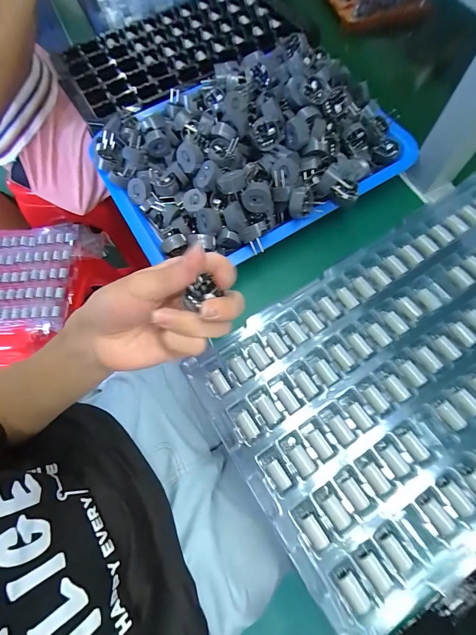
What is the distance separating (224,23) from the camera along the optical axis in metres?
0.432

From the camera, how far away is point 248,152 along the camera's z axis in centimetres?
35.0

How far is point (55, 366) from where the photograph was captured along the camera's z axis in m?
0.251

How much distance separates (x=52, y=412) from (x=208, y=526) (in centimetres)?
20.8

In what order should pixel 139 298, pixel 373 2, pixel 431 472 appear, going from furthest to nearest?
pixel 373 2 → pixel 431 472 → pixel 139 298

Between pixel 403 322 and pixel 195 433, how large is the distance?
0.950 feet

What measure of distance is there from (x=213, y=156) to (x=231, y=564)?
438 millimetres

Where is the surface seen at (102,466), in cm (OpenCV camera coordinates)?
(-14.7, 16.2, 32.3)

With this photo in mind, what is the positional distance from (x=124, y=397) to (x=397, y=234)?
0.401 meters

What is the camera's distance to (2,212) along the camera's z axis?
3.404ft

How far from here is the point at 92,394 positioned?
453mm

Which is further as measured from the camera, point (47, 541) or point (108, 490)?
point (108, 490)

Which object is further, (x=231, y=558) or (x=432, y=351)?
(x=231, y=558)

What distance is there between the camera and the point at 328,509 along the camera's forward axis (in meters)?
0.221

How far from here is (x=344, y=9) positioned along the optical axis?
19.06 inches

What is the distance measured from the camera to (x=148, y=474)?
1.157 feet

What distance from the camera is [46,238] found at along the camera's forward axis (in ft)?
2.175

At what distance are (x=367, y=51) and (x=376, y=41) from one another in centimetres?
1.8

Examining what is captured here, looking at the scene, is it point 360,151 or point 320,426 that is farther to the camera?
point 360,151

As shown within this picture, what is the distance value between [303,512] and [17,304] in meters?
0.658

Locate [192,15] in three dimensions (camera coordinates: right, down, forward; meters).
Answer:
(-0.069, -0.461, 0.453)

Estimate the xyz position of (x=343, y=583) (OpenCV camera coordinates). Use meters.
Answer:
(0.072, 0.182, 0.204)

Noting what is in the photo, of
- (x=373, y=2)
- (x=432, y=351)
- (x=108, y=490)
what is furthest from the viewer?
(x=373, y=2)
